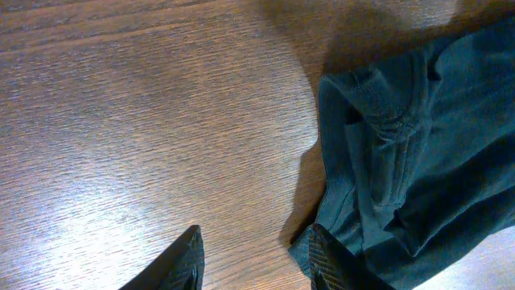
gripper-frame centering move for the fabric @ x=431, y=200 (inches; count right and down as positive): 4, 1
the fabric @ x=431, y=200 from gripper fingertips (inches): 5
